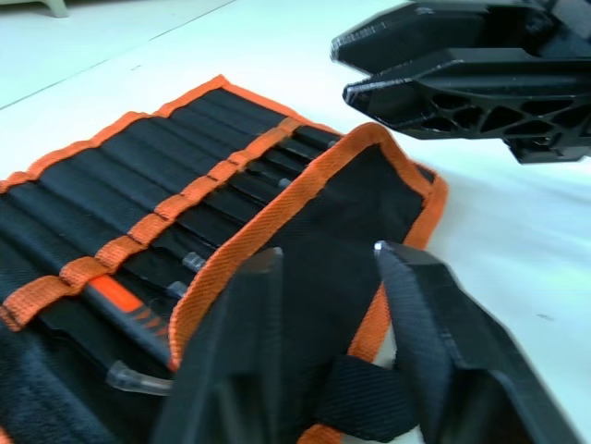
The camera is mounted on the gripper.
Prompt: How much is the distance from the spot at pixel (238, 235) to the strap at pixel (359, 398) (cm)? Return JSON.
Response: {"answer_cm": 6.8}

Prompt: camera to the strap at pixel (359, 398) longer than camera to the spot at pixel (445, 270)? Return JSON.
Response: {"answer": true}

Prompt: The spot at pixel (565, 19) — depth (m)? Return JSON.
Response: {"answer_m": 0.115}

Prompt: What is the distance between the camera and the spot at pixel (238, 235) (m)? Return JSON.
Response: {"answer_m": 0.134}

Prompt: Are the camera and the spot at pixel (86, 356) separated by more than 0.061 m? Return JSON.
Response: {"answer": true}

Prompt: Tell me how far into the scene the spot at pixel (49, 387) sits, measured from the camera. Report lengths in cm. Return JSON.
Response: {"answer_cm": 9.3}

